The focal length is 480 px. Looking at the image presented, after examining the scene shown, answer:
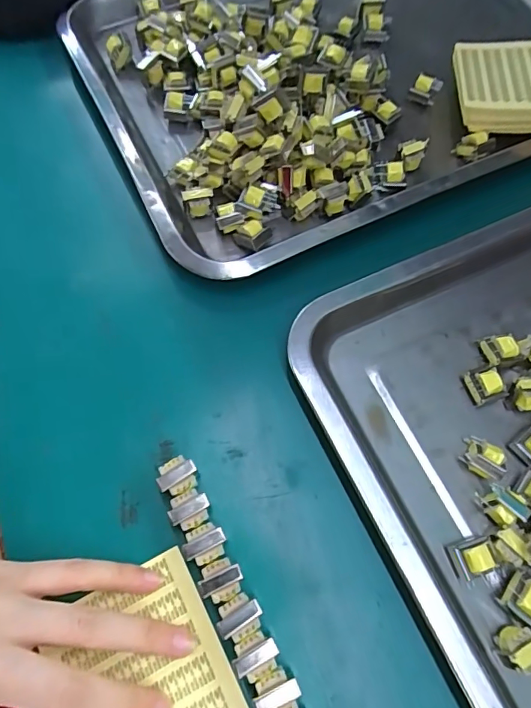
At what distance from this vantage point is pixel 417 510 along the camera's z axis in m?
0.253

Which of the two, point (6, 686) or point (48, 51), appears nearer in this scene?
point (6, 686)

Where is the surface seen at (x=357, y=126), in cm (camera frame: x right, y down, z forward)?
(6.1, -15.1, 31.6)

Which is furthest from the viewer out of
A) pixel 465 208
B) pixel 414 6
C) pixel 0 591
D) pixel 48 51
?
pixel 414 6

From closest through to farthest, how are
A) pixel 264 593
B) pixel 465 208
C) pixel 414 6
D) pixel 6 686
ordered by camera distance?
pixel 6 686 → pixel 264 593 → pixel 465 208 → pixel 414 6

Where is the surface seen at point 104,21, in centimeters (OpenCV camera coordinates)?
(-12.7, -26.1, 37.3)

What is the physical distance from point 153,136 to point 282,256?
147 millimetres

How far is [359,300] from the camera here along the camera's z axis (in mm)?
284

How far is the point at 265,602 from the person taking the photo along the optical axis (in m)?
0.233

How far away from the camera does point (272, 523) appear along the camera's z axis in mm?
247

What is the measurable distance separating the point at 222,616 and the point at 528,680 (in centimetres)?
15.0

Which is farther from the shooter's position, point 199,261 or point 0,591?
point 199,261

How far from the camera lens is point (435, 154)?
35.2 cm

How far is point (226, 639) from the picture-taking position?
21.1cm

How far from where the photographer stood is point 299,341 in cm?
27.2

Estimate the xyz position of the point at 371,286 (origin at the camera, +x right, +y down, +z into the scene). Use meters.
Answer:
(0.063, -0.041, 0.285)

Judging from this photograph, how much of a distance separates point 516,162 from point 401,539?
0.848 feet

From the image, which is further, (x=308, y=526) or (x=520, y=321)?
(x=520, y=321)

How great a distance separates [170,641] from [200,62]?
0.374 m

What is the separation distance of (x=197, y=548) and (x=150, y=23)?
0.368 m

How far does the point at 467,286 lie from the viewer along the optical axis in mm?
300

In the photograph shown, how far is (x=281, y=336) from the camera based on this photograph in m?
0.277
